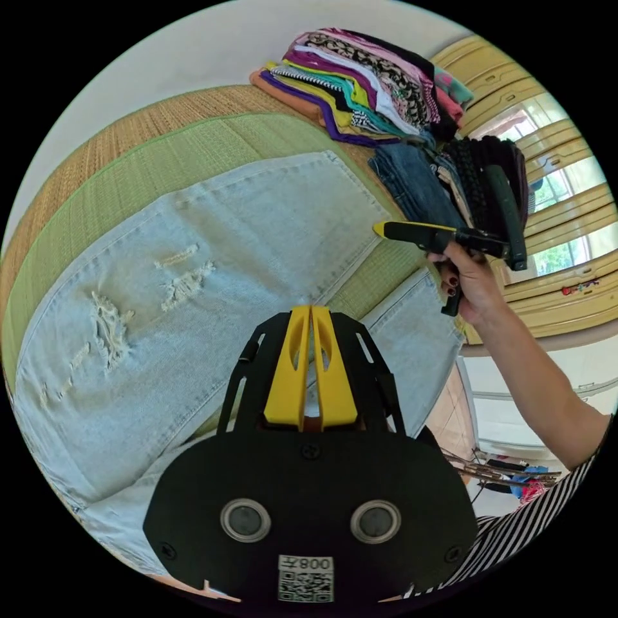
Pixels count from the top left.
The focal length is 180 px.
Less than 0.08 m between the lens and the surface at (177, 366)? Reply YES or NO.

NO.

Less than 0.4 m between the lens and the surface at (210, 245)? Reply YES or NO.

YES.

Less than 0.03 m between the lens and the surface at (264, 392)? Reply YES or NO.

NO.

Less than 0.4 m between the lens and the surface at (354, 203)? Reply YES or NO.

YES.

Less than 0.45 m between the lens and the surface at (252, 244)? Reply YES or NO.

YES.

Less than 0.24 m between the lens and the surface at (438, 299)? Reply YES or NO.

NO.

